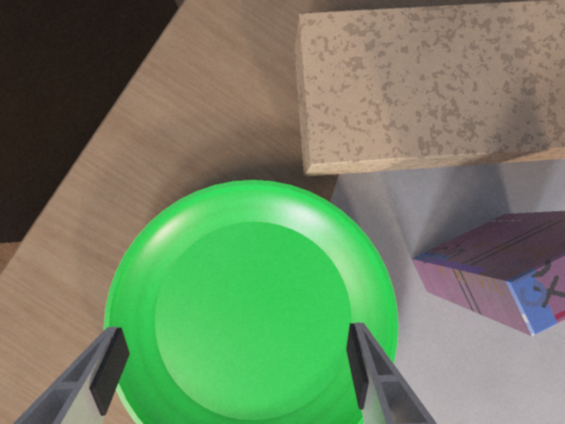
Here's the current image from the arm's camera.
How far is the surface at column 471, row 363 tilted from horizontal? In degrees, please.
~0 deg

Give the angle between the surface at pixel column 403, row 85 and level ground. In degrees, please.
~0 deg

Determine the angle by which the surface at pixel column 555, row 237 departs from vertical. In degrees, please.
~0 deg

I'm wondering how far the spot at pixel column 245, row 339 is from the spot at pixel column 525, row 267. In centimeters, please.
~13.8 cm

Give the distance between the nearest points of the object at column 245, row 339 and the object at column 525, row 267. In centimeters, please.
~2.0 cm

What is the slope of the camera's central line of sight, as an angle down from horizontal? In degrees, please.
~87 deg

